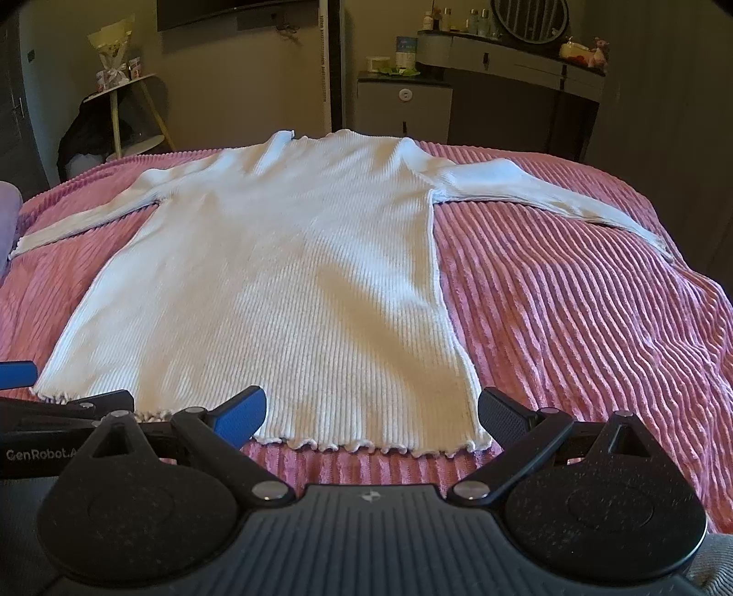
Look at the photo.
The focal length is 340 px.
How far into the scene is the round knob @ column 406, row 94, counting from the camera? Close to 1.223 meters.
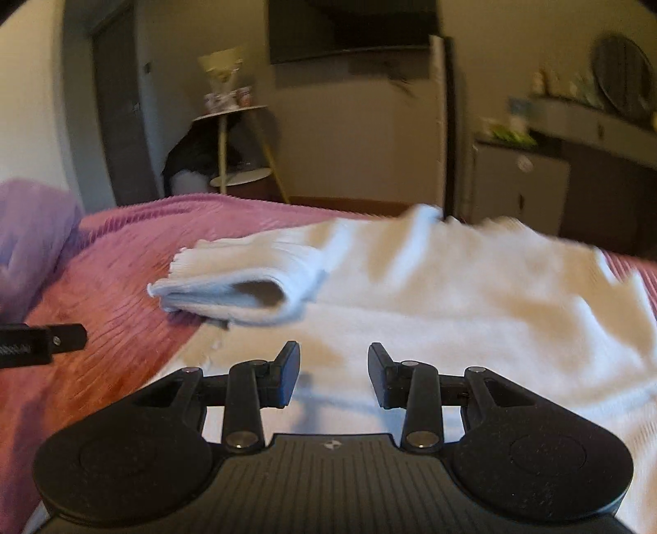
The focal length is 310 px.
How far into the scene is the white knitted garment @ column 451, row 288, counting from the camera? Close to 0.249 meters.
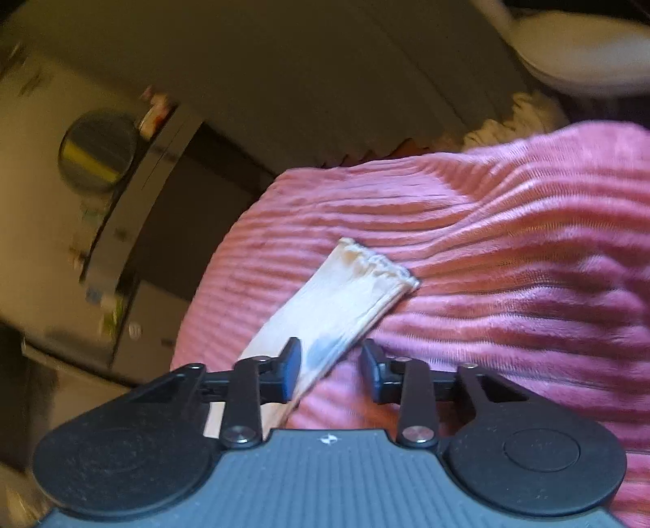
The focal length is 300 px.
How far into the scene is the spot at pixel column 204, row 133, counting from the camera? Close to 1.284 meters.
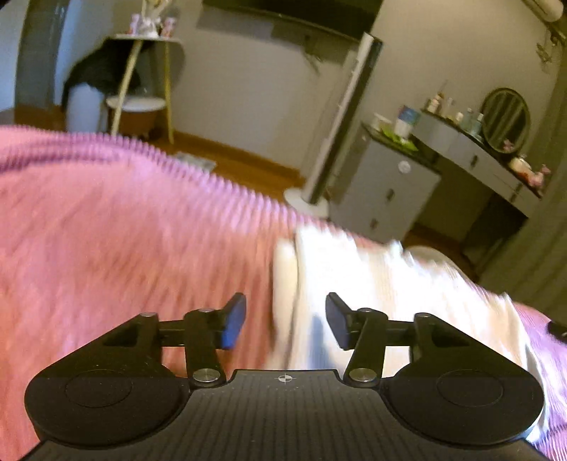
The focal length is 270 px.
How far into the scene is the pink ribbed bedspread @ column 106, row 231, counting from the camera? Close to 0.235 meters.
